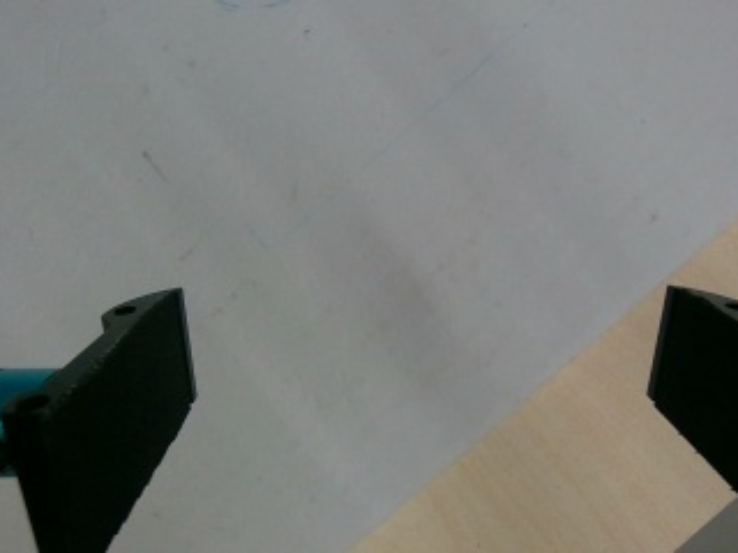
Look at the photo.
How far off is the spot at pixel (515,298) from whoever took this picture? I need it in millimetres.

The depth is 220 millimetres.

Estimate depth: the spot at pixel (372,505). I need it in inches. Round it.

9 inches, roughly.

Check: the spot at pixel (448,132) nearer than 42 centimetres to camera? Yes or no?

Yes

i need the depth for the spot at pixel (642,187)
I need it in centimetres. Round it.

It's about 22 centimetres away.

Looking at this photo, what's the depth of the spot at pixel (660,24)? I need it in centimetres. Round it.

Close to 22 centimetres.

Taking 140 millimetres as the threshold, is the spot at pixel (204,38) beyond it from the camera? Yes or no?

Yes

